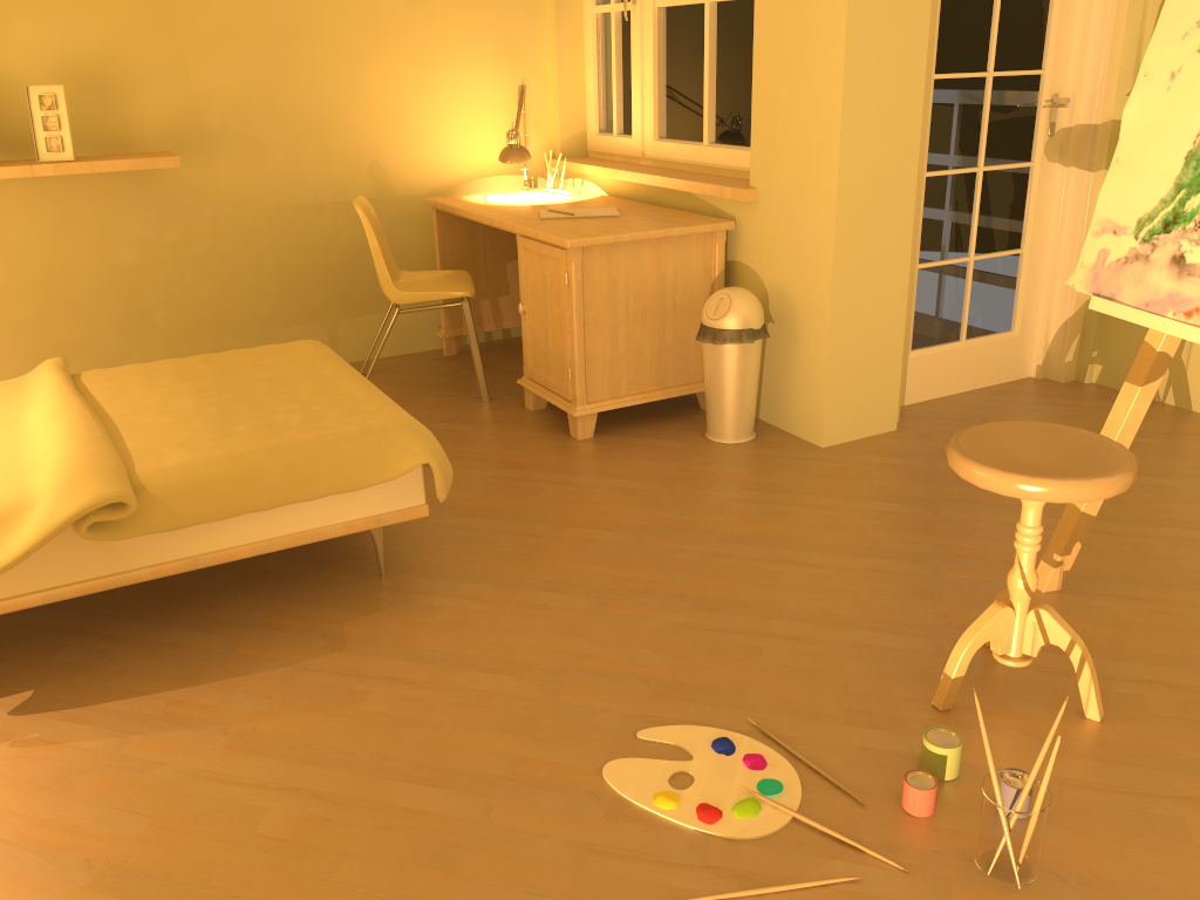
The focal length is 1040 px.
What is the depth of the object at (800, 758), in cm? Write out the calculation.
Opposite edges: (747, 718), (864, 804)
Real size ≈ 28.1 cm
Apparent size = √((864 − 747)² + (804 − 718)²) = 145 px
Depth = focal length × real size ÷ apparent size = 1040 × 28.1 ÷ 145 = 201.5 cm
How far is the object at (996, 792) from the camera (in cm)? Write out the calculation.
Opposite edges: (975, 693), (1019, 889)
Real size ≈ 33.1 cm
Apparent size = √((1019 − 975)² + (889 − 693)²) = 201 px
Depth = focal length × real size ÷ apparent size = 1040 × 33.1 ÷ 201 = 171.3 cm
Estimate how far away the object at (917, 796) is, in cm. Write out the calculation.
Opposite edges: (919, 769), (919, 817)
Real size ≈ 8.7 cm
Apparent size = 817 − 769 = 48 px
Depth = focal length × real size ÷ apparent size = 1040 × 8.7 ÷ 48 = 188.5 cm
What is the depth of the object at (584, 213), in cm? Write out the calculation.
Opposite edges: (539, 214), (618, 211)
Real size ≈ 30.5 cm
Apparent size = √((618 − 539)² + (214 − 211)²) = 79 px
Depth = focal length × real size ÷ apparent size = 1040 × 30.5 ÷ 79 = 401.5 cm
